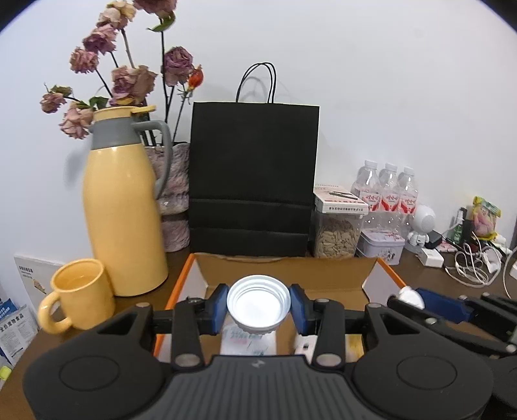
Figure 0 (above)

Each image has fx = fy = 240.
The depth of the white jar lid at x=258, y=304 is 13.7 cm.
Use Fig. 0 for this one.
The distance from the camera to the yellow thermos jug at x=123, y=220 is 33.1 cm.
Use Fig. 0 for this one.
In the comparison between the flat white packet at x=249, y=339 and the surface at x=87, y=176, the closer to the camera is the flat white packet at x=249, y=339.
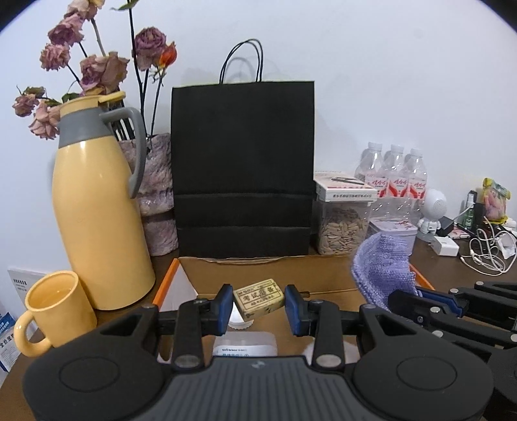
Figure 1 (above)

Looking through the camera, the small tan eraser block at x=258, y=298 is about 14.6 cm away.
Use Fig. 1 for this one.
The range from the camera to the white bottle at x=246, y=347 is 21.8 cm.
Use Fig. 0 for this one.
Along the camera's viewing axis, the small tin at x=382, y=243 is 49.8 cm out.
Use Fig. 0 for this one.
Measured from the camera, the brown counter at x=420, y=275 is 47.8 cm away.
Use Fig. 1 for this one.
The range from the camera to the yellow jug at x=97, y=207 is 26.6 cm.
